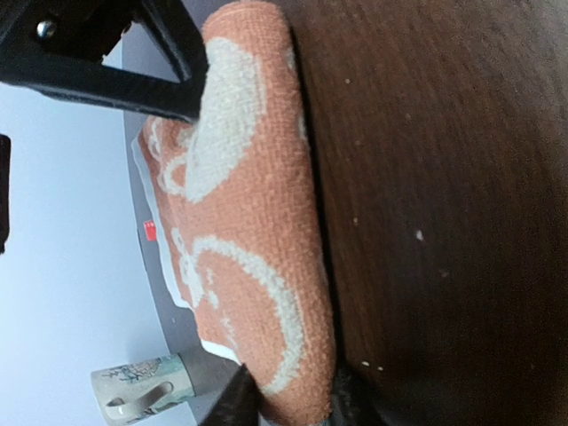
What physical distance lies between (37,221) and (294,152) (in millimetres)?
572

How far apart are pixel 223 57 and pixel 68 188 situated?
54.8cm

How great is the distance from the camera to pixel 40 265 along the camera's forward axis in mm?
402

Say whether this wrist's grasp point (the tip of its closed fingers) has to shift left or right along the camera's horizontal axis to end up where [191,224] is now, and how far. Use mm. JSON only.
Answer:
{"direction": "left", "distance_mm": 30}

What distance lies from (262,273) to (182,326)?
0.914 ft

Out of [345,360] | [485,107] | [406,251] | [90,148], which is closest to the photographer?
[485,107]

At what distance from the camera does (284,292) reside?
7.2 centimetres

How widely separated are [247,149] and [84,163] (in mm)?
564

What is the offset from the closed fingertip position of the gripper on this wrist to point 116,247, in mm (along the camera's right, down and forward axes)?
(-324, -7, 393)

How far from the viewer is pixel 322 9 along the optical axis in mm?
70

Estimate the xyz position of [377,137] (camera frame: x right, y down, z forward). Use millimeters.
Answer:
(20, -20, 66)

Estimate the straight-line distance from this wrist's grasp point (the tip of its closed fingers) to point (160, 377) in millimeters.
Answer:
347

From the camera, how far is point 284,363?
0.072 metres

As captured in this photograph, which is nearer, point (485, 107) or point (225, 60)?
point (485, 107)

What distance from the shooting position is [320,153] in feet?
0.270

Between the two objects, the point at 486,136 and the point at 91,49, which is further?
the point at 91,49

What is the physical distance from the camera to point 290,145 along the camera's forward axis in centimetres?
7.4

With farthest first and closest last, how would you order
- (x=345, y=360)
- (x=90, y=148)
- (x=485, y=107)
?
1. (x=90, y=148)
2. (x=345, y=360)
3. (x=485, y=107)

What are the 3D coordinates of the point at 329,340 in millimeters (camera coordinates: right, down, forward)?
(10, 32, 77)

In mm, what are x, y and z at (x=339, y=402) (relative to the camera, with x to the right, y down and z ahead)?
(12, 47, 67)

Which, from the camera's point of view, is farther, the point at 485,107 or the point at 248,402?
the point at 248,402

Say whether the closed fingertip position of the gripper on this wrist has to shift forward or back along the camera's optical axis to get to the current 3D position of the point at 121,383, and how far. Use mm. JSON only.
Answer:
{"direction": "forward", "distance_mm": 221}

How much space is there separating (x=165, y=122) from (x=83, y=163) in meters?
0.487

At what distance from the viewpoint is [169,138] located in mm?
123

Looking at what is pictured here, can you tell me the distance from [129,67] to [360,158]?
0.532 meters

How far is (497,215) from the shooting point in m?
0.046

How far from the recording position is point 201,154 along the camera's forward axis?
0.076m
